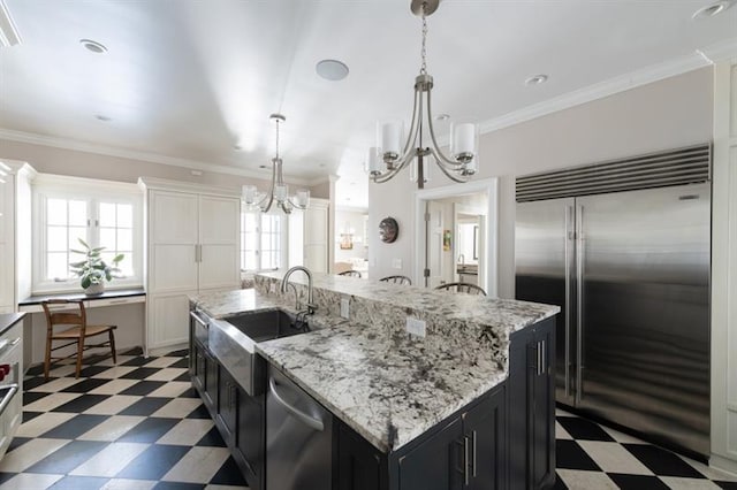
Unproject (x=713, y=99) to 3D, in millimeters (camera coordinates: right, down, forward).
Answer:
(2274, -961, 1982)

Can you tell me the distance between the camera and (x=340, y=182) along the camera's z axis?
6.45 meters

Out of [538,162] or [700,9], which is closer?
[700,9]

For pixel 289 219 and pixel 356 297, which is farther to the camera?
pixel 289 219

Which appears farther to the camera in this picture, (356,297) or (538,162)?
(538,162)

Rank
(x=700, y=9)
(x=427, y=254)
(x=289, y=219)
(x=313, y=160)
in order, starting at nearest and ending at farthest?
(x=700, y=9)
(x=427, y=254)
(x=313, y=160)
(x=289, y=219)

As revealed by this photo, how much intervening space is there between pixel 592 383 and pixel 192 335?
3469 millimetres

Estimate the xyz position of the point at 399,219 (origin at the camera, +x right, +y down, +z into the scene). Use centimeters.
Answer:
(41, -35, 408)

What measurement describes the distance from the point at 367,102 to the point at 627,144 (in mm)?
2103

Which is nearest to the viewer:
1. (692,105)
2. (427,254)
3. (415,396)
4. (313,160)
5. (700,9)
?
(415,396)

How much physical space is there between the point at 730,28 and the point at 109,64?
13.2 ft

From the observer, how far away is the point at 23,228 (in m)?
3.26

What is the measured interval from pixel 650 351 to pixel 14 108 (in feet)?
19.1

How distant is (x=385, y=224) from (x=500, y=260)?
1.64 m

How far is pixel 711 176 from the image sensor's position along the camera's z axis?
1950mm

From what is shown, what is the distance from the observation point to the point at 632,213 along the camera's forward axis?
2230mm

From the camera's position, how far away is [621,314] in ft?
7.52

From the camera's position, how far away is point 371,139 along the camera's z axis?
3656 mm

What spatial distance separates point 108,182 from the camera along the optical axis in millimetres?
3893

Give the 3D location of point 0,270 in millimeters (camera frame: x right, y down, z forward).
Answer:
(-3609, 254, 2949)

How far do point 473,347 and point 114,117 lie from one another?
394cm

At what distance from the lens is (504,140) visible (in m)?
3.06

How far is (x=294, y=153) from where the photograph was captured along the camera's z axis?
4.32 meters
